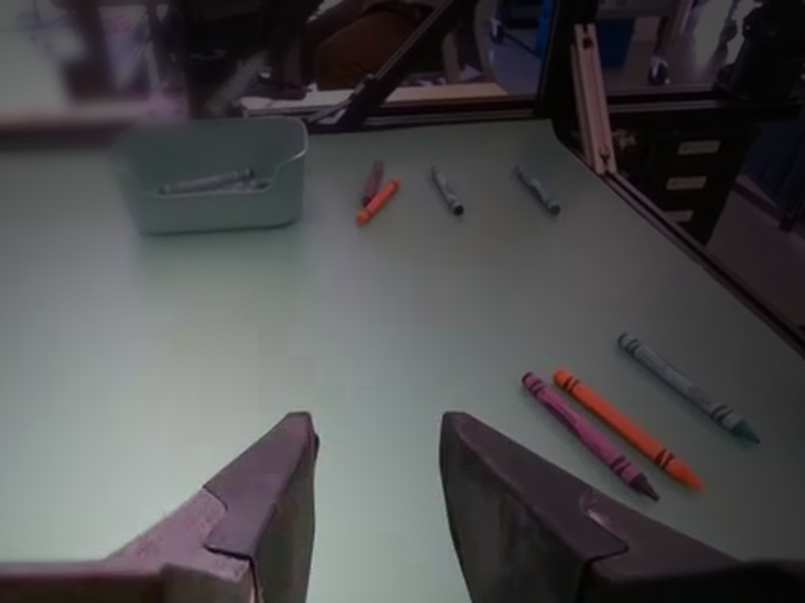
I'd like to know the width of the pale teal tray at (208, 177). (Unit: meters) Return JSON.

{"result_m": 0.144}

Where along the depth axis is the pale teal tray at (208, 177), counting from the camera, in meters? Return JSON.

{"result_m": 0.528}

